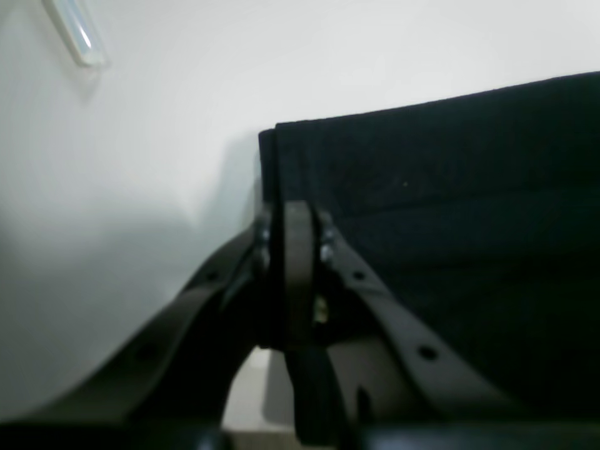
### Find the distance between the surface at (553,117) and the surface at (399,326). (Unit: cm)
Straight line: 15.9 cm.

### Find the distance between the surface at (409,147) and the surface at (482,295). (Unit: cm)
Straight line: 7.9 cm.

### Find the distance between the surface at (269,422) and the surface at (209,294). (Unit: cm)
Straight line: 14.7 cm.

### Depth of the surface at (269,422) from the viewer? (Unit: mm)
Approximately 190 mm.

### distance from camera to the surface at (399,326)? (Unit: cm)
The camera is 6.9 cm from the surface at (399,326).

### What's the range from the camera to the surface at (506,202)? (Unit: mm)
Close to 163 mm.

